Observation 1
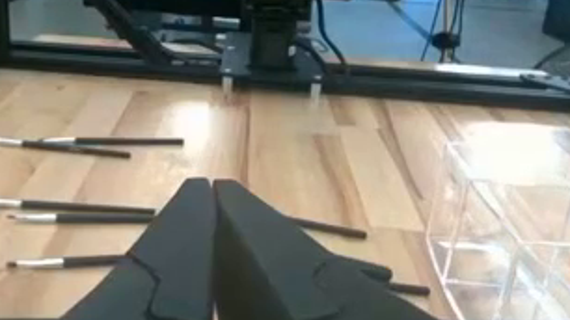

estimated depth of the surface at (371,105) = 74.7 centimeters
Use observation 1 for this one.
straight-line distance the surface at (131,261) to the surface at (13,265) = 35.1 centimeters
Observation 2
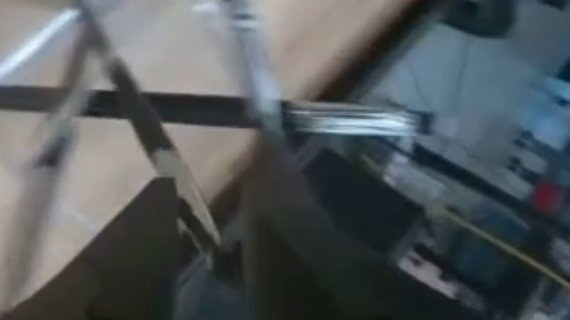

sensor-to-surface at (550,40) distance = 398.6 centimeters
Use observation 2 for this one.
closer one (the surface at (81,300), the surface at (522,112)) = The surface at (81,300)
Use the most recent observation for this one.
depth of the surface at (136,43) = 24.2 centimeters
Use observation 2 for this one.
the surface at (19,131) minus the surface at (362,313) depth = 14.8 centimeters
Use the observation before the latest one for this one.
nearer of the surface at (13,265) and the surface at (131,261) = The surface at (131,261)
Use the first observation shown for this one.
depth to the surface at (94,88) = 69.6 centimeters
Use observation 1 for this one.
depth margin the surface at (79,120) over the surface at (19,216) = 17.6 centimeters
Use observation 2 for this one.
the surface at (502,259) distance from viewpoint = 281.6 centimeters
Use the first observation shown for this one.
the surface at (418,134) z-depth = 67.6 centimeters
